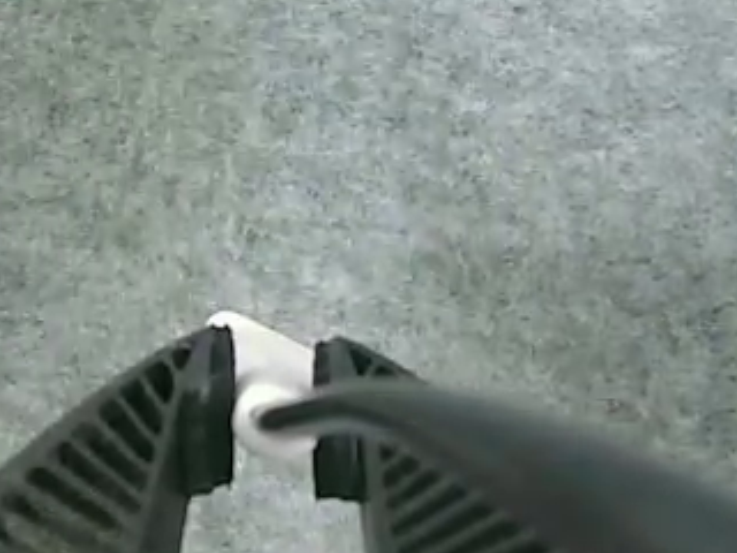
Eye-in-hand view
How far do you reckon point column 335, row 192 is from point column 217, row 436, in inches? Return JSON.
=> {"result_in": 5.2}
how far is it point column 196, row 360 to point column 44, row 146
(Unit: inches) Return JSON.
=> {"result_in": 5.8}
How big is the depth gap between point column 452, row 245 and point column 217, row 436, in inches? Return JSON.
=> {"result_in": 4.8}
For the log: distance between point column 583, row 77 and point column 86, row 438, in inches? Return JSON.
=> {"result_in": 7.1}
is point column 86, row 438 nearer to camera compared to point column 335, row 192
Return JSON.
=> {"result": true}
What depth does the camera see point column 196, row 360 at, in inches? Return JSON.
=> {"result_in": 5.0}
